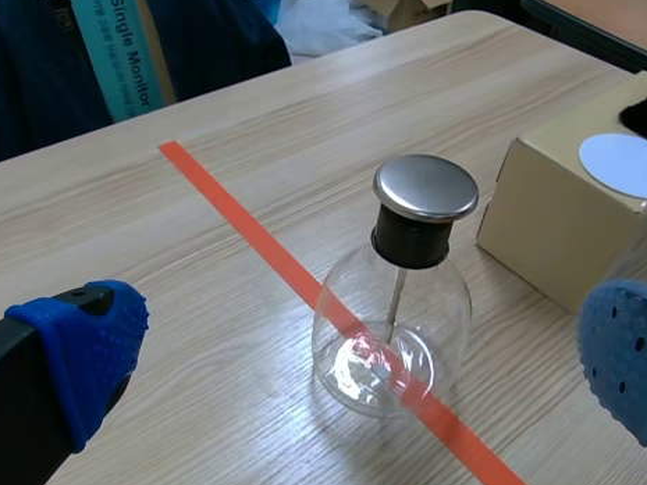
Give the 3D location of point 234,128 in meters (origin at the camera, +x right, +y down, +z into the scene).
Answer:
(-0.089, -0.113, 0.556)

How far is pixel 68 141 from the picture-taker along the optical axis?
53.2 cm

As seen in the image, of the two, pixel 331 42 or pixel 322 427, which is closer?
pixel 322 427

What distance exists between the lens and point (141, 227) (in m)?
0.448

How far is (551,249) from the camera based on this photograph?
39.2cm

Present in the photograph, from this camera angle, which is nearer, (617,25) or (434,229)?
(434,229)

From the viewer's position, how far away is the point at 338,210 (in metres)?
0.471

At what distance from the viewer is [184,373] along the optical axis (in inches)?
13.86

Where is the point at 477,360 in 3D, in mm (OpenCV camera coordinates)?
(105, 81, 369)

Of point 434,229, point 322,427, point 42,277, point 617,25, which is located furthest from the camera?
point 617,25

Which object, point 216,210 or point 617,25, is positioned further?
point 617,25

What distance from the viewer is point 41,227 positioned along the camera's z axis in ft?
1.456

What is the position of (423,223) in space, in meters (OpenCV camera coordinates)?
(0.045, -0.009, 0.250)

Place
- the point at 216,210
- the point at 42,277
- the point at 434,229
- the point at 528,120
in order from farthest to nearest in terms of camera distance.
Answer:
the point at 528,120 → the point at 216,210 → the point at 42,277 → the point at 434,229

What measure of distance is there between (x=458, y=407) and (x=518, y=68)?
479 millimetres

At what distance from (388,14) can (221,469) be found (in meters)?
2.237

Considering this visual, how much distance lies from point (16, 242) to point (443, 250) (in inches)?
13.49

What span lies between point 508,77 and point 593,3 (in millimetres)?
292

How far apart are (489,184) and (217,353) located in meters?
0.297

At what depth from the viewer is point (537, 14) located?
84.5 centimetres

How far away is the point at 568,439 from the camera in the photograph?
33.0 cm

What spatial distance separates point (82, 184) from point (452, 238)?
0.325 m

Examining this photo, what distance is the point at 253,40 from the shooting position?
28.26 inches
